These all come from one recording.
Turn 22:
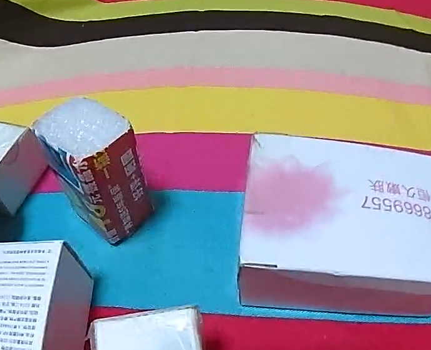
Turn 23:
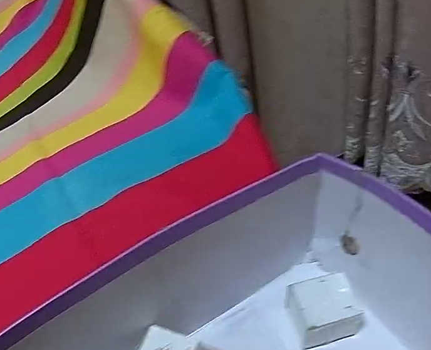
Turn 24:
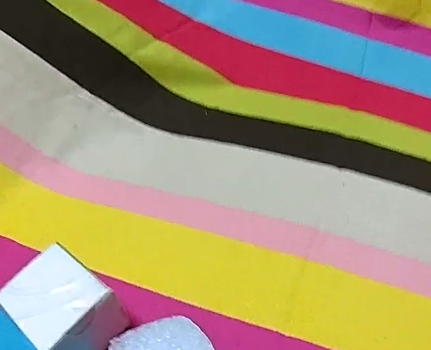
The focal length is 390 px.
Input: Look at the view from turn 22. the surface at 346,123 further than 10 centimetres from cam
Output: yes
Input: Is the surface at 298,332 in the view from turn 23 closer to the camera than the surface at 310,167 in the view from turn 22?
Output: no
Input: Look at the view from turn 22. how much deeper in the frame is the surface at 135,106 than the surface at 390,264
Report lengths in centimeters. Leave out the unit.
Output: 11.7
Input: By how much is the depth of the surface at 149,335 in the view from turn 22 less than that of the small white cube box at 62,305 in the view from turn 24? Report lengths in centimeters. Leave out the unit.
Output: 3.4
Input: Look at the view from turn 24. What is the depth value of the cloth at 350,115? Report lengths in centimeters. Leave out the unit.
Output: 29.9
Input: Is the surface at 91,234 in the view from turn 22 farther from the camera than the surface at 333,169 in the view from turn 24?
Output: no
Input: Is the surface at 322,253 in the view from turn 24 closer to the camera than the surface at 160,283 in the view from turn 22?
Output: no
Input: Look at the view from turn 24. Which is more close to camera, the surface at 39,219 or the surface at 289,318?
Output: surface at 289,318
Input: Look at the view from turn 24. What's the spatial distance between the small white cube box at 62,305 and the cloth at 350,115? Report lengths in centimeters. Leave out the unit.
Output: 25.4
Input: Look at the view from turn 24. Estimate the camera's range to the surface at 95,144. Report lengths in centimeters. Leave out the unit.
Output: 27.1
